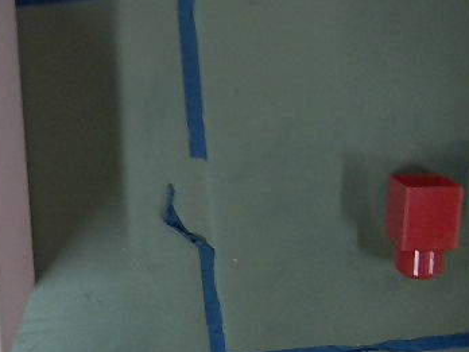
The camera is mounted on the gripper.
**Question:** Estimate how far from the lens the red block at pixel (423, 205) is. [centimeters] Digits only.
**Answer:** 33.5

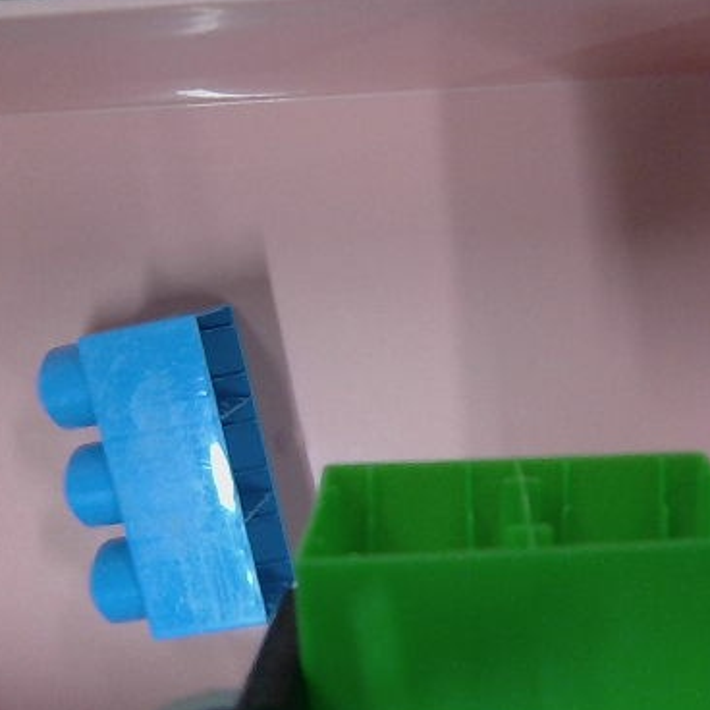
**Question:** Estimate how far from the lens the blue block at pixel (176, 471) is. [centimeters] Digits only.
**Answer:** 25.9

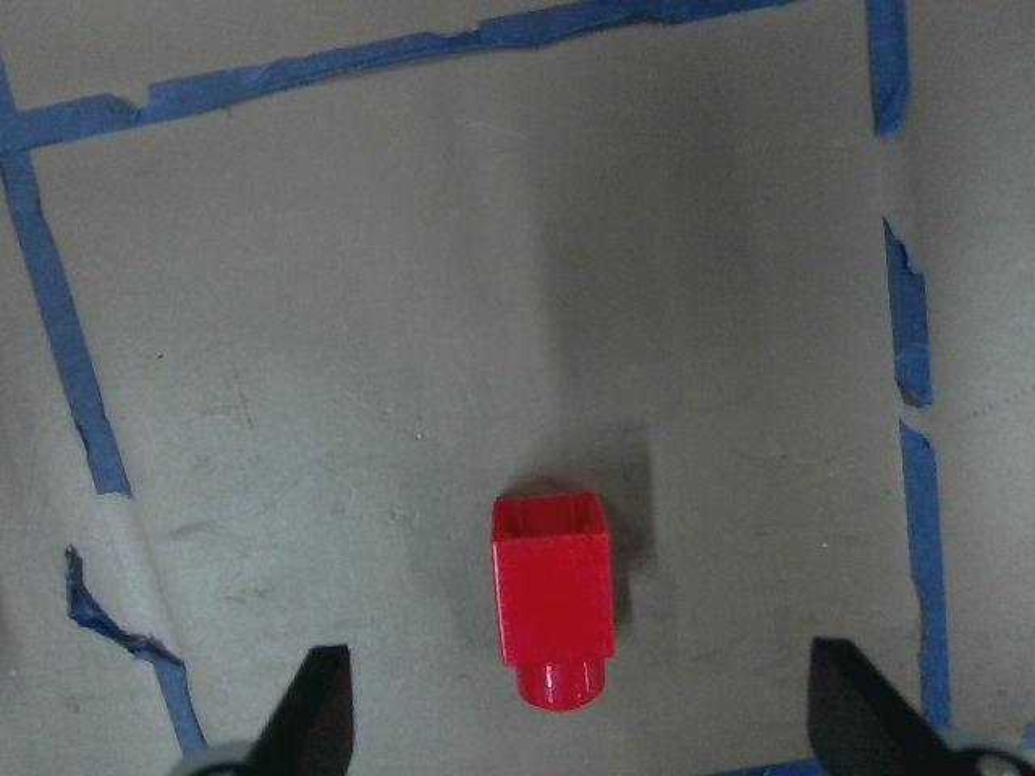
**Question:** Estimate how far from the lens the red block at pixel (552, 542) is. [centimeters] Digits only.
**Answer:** 19.7

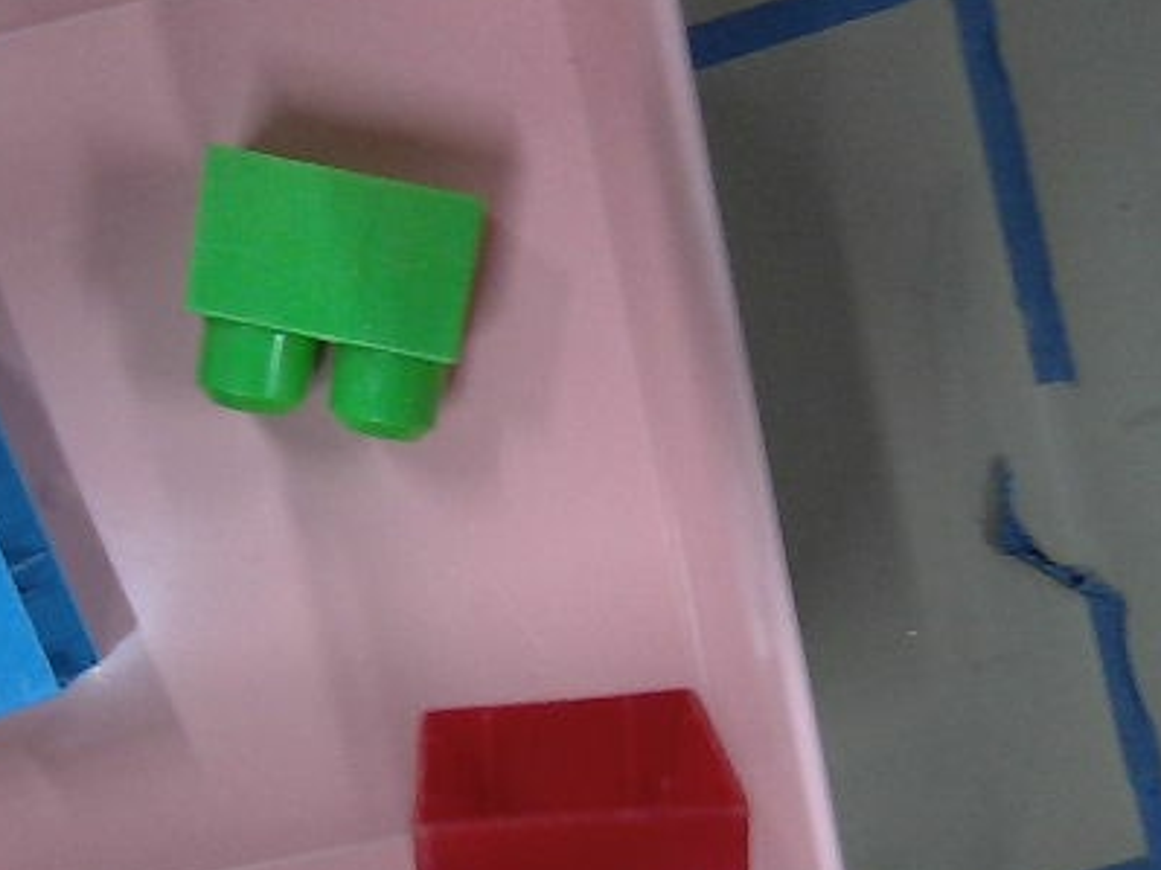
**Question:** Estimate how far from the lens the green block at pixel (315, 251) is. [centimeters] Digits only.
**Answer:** 30.3

